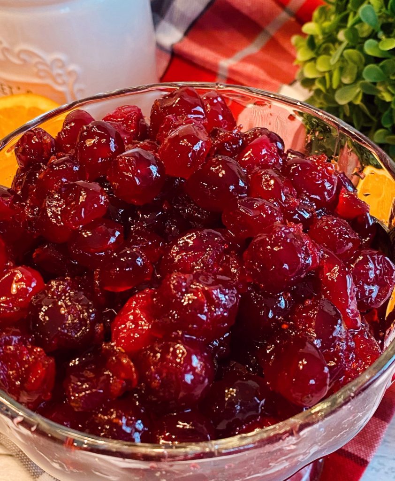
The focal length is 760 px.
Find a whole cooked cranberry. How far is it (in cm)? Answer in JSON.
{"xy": [197, 305], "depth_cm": 17.2}
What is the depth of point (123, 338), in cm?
17.8
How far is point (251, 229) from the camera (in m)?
0.191
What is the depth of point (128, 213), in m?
0.207
